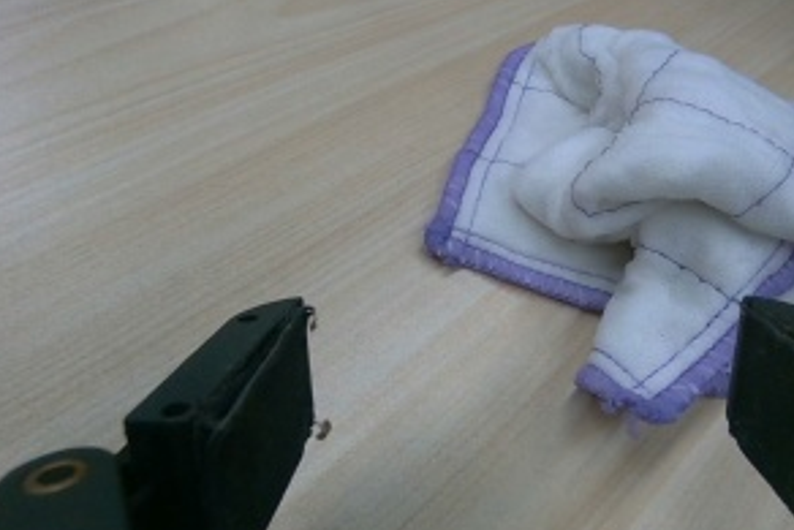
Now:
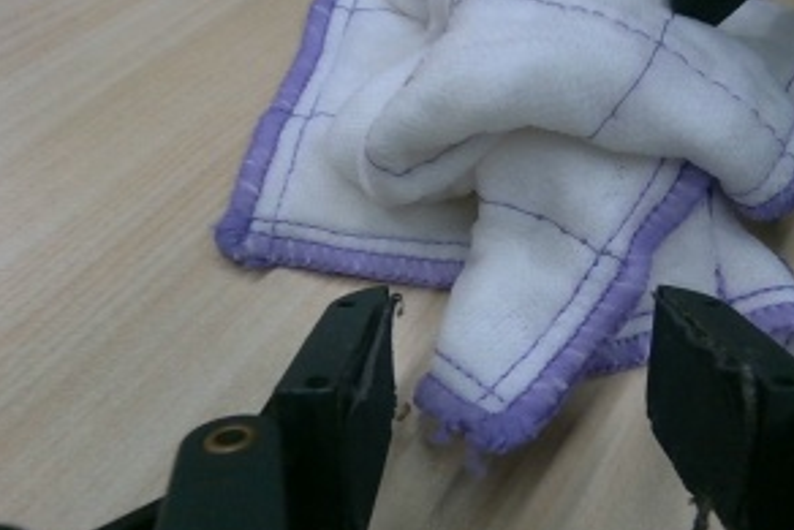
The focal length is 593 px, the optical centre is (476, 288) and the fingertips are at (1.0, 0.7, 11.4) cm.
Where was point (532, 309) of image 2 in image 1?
[672, 332]
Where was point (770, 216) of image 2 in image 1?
out of view
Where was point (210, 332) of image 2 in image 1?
[411, 305]
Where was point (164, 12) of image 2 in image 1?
[381, 59]
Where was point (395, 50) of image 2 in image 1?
[564, 124]
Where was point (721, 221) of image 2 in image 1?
out of view
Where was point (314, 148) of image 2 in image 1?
[495, 185]
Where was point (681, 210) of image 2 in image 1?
[787, 282]
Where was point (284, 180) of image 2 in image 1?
[474, 204]
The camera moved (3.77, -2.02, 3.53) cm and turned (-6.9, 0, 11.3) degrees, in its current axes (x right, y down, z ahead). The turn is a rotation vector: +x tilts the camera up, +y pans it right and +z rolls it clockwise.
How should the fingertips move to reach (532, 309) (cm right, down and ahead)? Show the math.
Match in image 1: (672, 332)
Lens distortion: small
Corrected for the turn = (672, 332) rotated by (6.9, 0, -11.3) degrees = (670, 222)
Shift in x = 670 - 532 = 138 px
Pixels from centre = 670 - 476 = 194 px
Depth = (focal length * move right - pixels from centre * move ahead) / shift = (593 * 3.77 - 194 * 3.53) / 138 = (2235.61 - 684.82) / 138 = 1550.79 / 138 = 11.2 cm
Right of the camera = (x - centre x) * depth / focal length = (532 - 476) * 11.2 / 593 = 1.1 cm
Down from the camera = (y - centre y) * depth / focal length = (309 - 288) * 11.2 / 593 = 0.4 cm
Offset = (right, down, depth) - fingertips = (1.1, 0.4, 11.2) - (1.0, 0.7, 11.4) = (0.1, -0.3, -0.2) cm
If I closed now, would that point be between the fingertips? yes
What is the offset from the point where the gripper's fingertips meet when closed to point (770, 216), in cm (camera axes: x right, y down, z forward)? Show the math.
Match in image 1: out of view, so can't triangulate
Depth ~ 12.5 cm
Right of the camera = (x - centre x) * depth / focal length = (770 - 476) * 12.5 / 593 = 6.2 cm
Down from the camera = (y - centre y) * depth / focal length = (216 - 288) * 12.5 / 593 = -1.5 cm
Offset = (right, down, depth) - fingertips = (6.2, -1.5, 12.5) - (1.0, 0.7, 11.4) = (5.2, -2.2, 1.1) cm
If I closed now, would that point be between the fingertips? no
